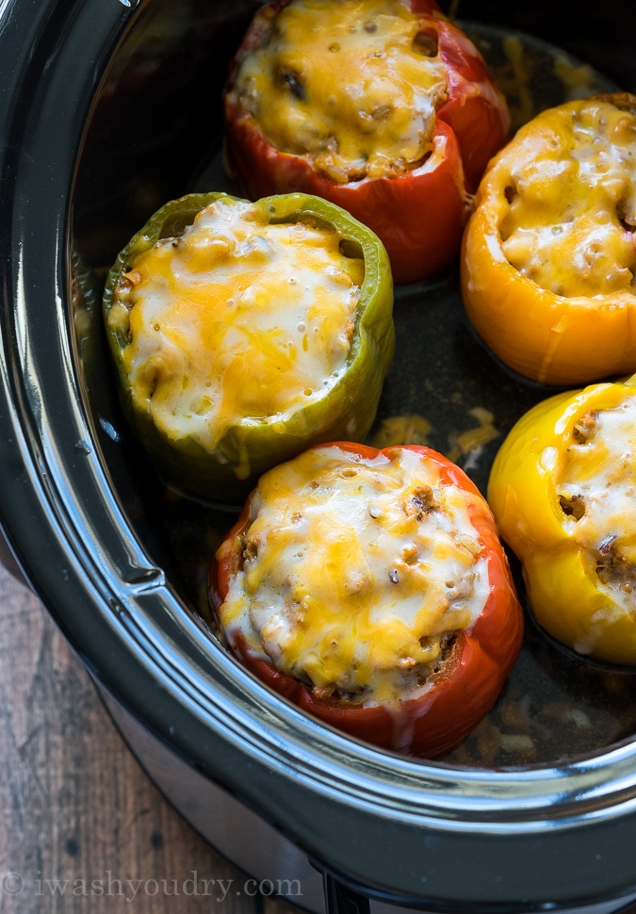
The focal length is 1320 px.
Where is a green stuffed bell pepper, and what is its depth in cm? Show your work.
Pixel: (248, 334)
Edges: (157, 465), (338, 207)
Size in the image = √((338 − 157)² + (465 − 207)²) = 315 px
Real size ≈ 8.7 cm
Depth = focal length × real size ÷ size in the image = 1320 × 8.7 ÷ 315 = 36.5 cm
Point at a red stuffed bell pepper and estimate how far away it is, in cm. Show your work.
Pixel: (370, 595)
Edges: (263, 477), (483, 714)
Size in the image = √((483 − 263)² + (714 − 477)²) = 323 px
Real size ≈ 8.6 cm
Depth = focal length × real size ÷ size in the image = 1320 × 8.6 ÷ 323 = 35.1 cm
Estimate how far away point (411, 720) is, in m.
0.35
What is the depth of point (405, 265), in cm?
41.9
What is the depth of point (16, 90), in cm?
34.8
